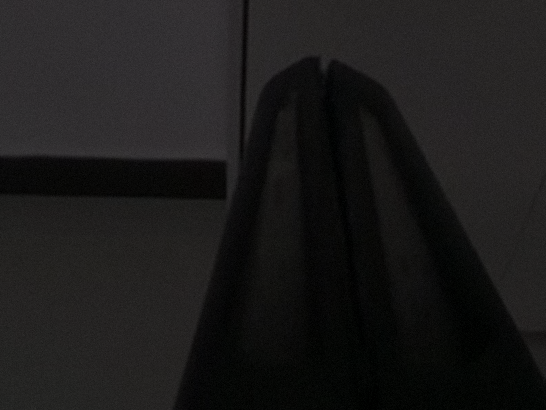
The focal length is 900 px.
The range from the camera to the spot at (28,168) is 122 cm.
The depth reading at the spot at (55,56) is 107 cm.
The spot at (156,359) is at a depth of 113 cm.
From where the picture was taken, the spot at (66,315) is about 116 cm away.
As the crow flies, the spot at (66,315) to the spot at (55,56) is 34 cm.
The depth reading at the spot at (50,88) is 111 cm.
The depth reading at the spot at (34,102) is 113 cm.
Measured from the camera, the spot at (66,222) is 124 cm away.
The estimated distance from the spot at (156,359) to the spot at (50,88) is 37 cm.
